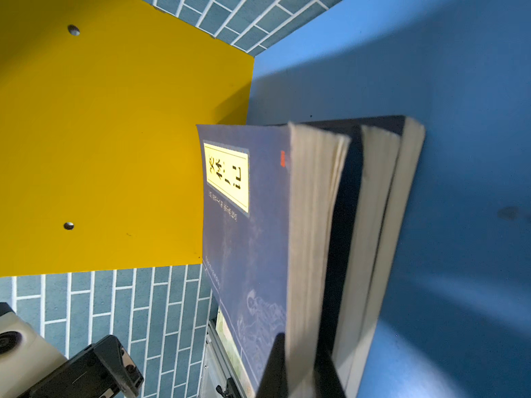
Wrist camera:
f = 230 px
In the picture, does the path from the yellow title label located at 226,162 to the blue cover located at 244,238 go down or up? down
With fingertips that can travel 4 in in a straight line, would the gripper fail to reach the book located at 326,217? no
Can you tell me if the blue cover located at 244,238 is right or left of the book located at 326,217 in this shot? left
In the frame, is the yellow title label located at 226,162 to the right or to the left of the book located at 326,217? left
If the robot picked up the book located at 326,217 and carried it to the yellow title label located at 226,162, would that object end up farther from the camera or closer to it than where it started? farther
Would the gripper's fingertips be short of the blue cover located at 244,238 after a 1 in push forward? yes
